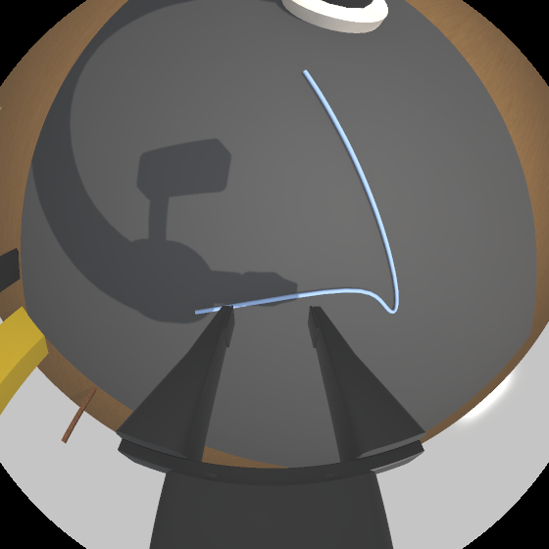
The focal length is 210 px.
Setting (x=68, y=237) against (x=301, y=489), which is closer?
(x=301, y=489)

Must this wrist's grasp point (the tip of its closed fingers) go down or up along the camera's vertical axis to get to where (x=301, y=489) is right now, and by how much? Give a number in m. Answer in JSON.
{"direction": "down", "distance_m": 0.030}

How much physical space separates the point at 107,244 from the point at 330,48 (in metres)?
0.258

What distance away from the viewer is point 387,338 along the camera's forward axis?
0.630 ft

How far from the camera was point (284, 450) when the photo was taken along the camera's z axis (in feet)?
1.087

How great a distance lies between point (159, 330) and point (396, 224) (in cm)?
24.7

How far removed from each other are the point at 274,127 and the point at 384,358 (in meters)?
0.253

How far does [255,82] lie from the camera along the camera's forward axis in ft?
0.334

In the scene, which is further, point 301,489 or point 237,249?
point 237,249

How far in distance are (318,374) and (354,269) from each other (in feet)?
0.430

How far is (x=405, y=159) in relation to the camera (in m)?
0.121

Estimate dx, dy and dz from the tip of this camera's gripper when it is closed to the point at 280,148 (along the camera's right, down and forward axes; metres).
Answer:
(0.006, -0.114, -0.014)

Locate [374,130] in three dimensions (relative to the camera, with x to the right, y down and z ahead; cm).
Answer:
(7.4, -10.6, 11.4)

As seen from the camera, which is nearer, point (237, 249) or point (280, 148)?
point (280, 148)

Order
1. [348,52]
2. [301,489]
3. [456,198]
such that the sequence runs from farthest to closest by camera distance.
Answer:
[456,198], [348,52], [301,489]

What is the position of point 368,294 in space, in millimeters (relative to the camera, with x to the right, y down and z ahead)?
(81, 17, 166)

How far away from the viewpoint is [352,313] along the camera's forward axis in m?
0.178

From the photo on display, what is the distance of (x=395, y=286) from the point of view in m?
0.162

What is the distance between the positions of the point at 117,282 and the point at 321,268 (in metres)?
0.197

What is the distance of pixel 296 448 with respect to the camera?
326mm

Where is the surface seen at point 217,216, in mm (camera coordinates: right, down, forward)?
(-42, -43, 144)

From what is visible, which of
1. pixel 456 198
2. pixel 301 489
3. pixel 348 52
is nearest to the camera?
pixel 301 489

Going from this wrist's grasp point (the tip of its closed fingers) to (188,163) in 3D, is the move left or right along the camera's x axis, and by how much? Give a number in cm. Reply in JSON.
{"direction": "left", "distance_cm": 6.0}

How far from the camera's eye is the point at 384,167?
0.412ft

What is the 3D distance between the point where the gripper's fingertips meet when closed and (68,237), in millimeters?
240

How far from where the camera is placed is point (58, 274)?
0.166 m

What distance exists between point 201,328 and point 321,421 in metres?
0.244
